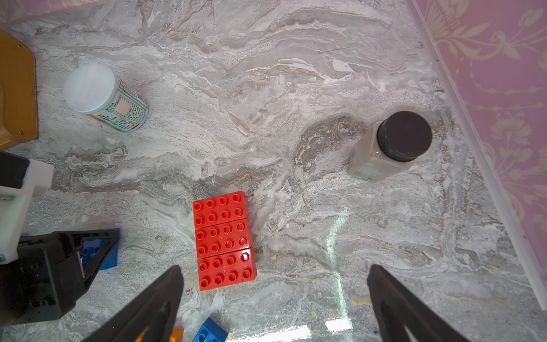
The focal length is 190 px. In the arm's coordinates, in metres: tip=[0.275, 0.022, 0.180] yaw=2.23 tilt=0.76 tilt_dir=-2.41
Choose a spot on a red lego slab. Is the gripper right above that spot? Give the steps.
Red lego slab: pixel (225, 270)
Where the gripper would land: (282, 247)
Error right in the image ≈ -0.065 m
Error up in the image ≈ -0.020 m
Image right, in the arm's axes = (cos(yaw), sin(yaw)) = (cos(2.23), sin(2.23)) = (-0.612, 0.790)
Image up, in the arm's axes = (-sin(yaw), cos(yaw)) = (-0.790, -0.612)
Move = error right * image right + error up * image up = -0.065 * (-0.612, 0.790) + (-0.020) * (-0.790, -0.612) = (0.056, -0.039) m
Target = tip + move = (0.275, 0.022) + (0.056, -0.039) = (0.331, -0.017) m
Length of the move = sqrt(0.056^2 + (-0.039)^2) = 0.068 m
Lined up (within 0.02 m)? 0.068 >= 0.02, so no
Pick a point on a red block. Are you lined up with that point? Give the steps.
Red block: pixel (219, 239)
Where the gripper would land: (282, 247)
Error right in the image ≈ -0.074 m
Error up in the image ≈ 0.011 m
Image right, in the arm's axes = (cos(yaw), sin(yaw)) = (cos(2.23), sin(2.23)) = (-0.612, 0.790)
Image up, in the arm's axes = (-sin(yaw), cos(yaw)) = (-0.790, -0.612)
Move = error right * image right + error up * image up = -0.074 * (-0.612, 0.790) + 0.011 * (-0.790, -0.612) = (0.037, -0.065) m
Target = tip + move = (0.275, 0.022) + (0.037, -0.065) = (0.312, -0.043) m
Length of the move = sqrt(0.037^2 + (-0.065)^2) = 0.075 m
Lined up (within 0.02 m)? 0.075 >= 0.02, so no
